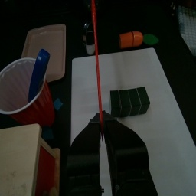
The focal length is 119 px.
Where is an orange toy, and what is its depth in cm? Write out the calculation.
Position in the image: (131, 37)
Edge pixels: (119, 41), (143, 38)
Apparent size = √((143 − 119)² + (41 − 38)²) = 24 px
Real size ≈ 7.6 cm
Distance from the camera = focal length × real size ÷ apparent size = 119 × 7.6 ÷ 24 = 37.7 cm
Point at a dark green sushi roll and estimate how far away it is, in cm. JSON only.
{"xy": [129, 102], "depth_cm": 26.4}
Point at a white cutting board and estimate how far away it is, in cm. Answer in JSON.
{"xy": [152, 77], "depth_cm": 33.7}
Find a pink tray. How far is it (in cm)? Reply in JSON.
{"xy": [43, 42], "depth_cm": 43.1}
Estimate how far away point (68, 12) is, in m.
0.503
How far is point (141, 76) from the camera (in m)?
0.341
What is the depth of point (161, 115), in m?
0.289
